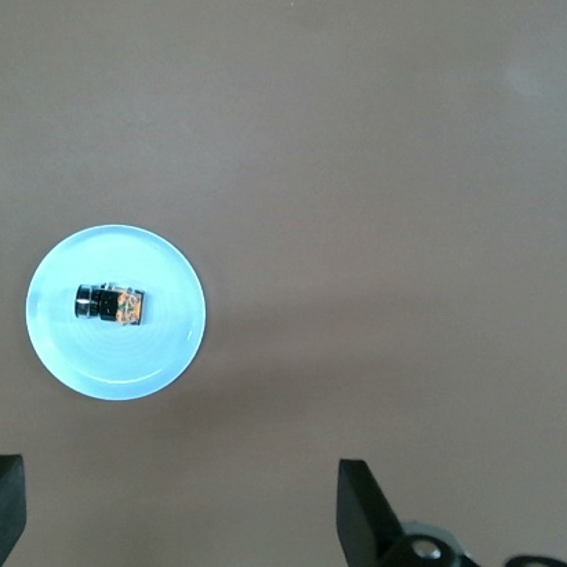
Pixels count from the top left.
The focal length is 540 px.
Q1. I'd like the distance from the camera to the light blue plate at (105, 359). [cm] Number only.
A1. 57.0

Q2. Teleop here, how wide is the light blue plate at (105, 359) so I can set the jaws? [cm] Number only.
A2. 18.4

